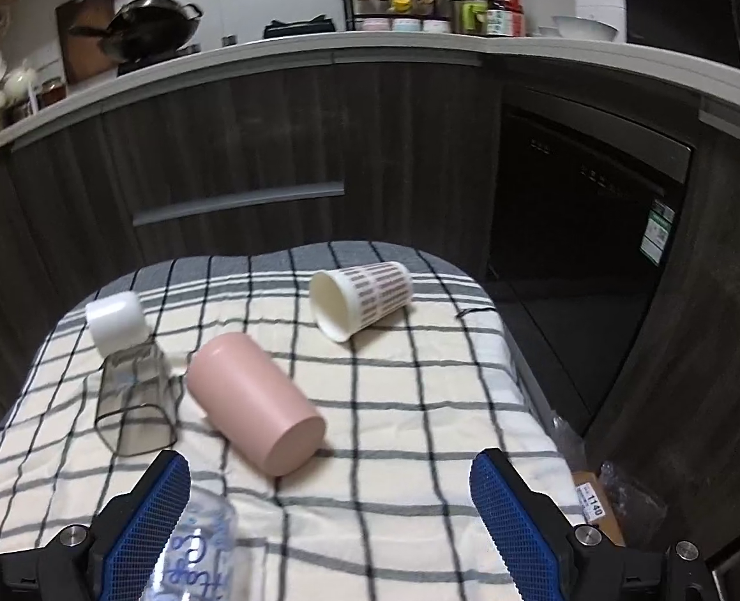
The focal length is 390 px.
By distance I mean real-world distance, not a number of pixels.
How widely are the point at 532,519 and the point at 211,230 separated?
107.3 cm

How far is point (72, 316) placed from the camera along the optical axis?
0.47 meters

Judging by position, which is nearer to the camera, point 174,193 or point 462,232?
point 174,193

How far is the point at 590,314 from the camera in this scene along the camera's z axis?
640 mm

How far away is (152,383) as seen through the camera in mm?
285

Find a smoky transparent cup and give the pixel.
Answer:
(136, 397)

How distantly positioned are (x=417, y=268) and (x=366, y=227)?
578 mm

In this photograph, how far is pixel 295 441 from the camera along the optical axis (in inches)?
10.23

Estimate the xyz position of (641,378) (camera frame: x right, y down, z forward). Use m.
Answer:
(0.423, 0.104, 0.492)

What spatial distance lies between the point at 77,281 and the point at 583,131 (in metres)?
1.40

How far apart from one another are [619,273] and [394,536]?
0.54 metres

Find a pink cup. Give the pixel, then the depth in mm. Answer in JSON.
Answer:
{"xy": [257, 410], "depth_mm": 259}

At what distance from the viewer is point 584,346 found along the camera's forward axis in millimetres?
662

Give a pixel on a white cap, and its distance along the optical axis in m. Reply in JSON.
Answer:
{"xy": [115, 316], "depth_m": 0.364}

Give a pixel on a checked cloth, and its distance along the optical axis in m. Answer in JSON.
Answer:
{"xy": [388, 547], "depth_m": 0.225}

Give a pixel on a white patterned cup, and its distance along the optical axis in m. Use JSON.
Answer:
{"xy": [362, 298], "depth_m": 0.376}

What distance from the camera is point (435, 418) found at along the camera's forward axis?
31.9 centimetres

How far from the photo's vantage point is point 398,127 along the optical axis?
92.1 centimetres

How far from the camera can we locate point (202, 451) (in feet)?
0.95

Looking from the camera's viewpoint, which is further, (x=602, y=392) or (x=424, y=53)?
(x=424, y=53)

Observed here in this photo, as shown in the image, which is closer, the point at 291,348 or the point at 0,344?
the point at 291,348

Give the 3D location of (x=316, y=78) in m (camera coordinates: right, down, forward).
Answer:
(-0.113, -0.535, 0.826)
